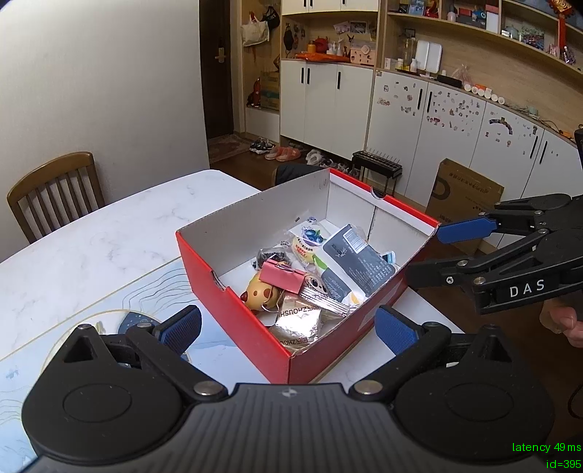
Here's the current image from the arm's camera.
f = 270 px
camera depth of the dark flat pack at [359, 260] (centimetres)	31.7
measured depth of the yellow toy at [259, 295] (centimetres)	31.4
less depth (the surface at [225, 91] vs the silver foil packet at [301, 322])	silver foil packet at [301, 322]
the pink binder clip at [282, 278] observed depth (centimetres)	31.5
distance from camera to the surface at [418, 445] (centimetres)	3.8
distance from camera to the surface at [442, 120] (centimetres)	138.9
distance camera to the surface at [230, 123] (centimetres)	295.9
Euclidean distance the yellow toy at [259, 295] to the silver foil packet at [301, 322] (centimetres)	6.0
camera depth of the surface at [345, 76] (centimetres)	174.8
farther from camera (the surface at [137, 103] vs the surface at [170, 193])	surface at [137, 103]
